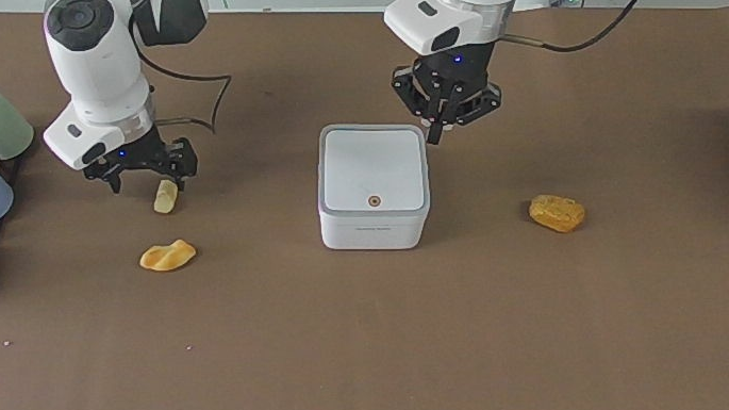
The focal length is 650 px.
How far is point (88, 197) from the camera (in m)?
0.999
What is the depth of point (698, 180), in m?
1.036
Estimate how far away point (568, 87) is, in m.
1.135
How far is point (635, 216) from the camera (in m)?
0.992
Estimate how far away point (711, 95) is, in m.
1.136
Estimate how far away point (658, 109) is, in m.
1.112
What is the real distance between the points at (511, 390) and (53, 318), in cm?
61.8
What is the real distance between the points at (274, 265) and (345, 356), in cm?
16.6
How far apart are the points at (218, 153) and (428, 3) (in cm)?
53.0
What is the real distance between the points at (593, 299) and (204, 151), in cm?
62.6
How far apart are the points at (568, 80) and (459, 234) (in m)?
0.372
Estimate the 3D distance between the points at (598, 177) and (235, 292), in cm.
58.5
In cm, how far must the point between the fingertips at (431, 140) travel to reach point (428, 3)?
21.9
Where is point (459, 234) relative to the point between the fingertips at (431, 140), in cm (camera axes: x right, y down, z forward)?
6.1, 14.2, 16.6
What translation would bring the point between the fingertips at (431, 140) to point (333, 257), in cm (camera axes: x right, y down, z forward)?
-12.5, 17.0, 14.0
